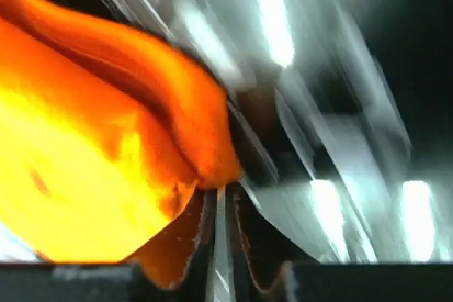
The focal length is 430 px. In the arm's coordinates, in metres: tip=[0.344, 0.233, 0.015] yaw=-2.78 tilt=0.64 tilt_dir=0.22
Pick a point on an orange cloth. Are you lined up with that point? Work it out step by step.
Orange cloth: pixel (75, 123)
Where the gripper would land if lowered vertically: (226, 182)
Gap right in the image ≈ -0.045 m
Gap up in the image ≈ 0.021 m
Image right, in the arm's axes = (cos(yaw), sin(yaw)) = (cos(-2.78), sin(-2.78)) = (-0.935, -0.354)
Image up, in the arm's axes = (-sin(yaw), cos(yaw)) = (0.354, -0.935)
Move = gap right * image right + gap up * image up = -0.045 * (-0.935, -0.354) + 0.021 * (0.354, -0.935) = (0.050, -0.004) m
Target = tip + move = (0.344, 0.233) + (0.050, -0.004) = (0.394, 0.229) m
Length of the move = sqrt(0.050^2 + (-0.004)^2) = 0.050 m
Lined up (within 0.02 m)? 0.050 >= 0.02, so no
